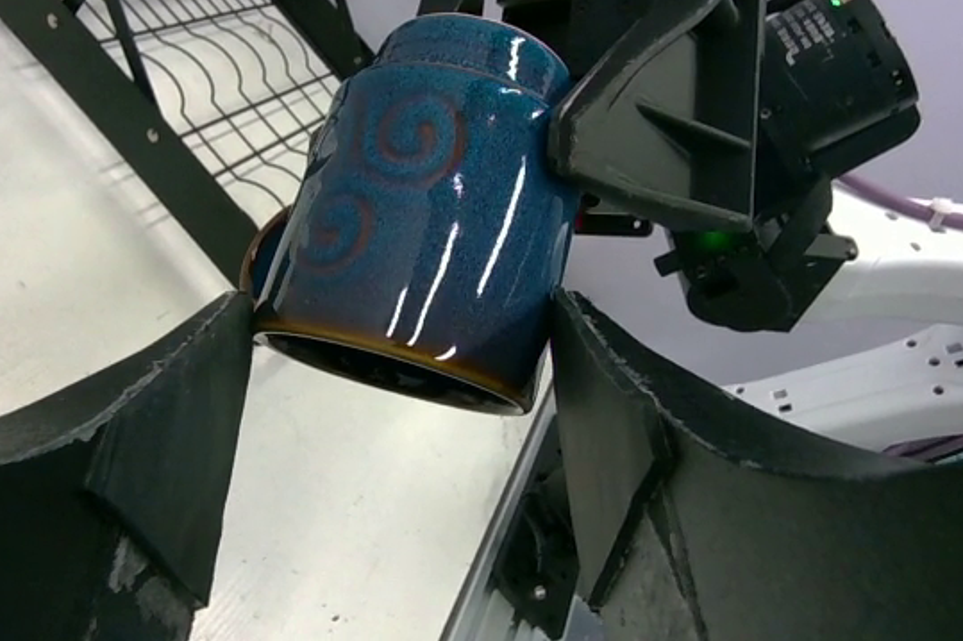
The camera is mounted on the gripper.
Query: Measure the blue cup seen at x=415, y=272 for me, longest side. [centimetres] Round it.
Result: 9 centimetres
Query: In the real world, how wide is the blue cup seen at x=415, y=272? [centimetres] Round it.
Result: 6 centimetres
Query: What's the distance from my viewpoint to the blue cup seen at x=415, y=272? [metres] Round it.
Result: 0.13 metres
